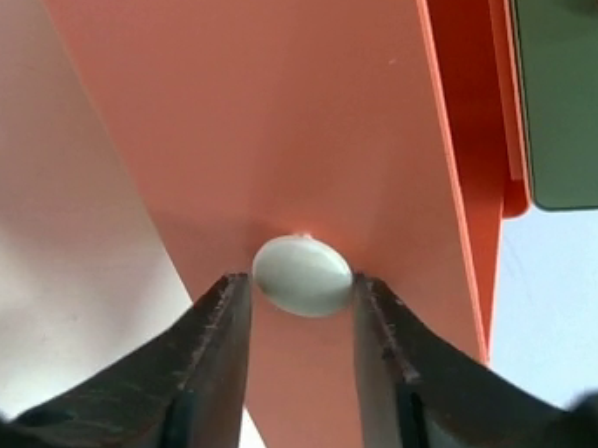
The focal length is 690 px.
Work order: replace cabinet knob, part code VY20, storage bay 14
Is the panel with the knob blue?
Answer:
No, it's orange-red.
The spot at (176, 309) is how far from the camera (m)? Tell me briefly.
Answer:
About 0.120 meters.
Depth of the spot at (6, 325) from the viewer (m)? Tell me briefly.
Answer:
The camera is 0.201 meters from the spot at (6, 325).
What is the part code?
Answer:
VY20
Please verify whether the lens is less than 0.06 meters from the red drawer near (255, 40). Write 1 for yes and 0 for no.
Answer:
0
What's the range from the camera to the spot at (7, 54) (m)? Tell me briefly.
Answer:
Maybe 0.208 meters.
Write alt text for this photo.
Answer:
Dark gripper fingers close around a pale round knob on an orange-red panel.
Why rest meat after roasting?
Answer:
Resting lets the meat hold on to more of its juices when it is sliced.
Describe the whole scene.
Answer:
A dark two-fingered gripper reaches in from the bottom of the view toward a pale, rounded knob on a flat orange-red panel. Behind the panel is an orange-red recess, with a green surface at the upper right. Pale surfaces lie on either side.
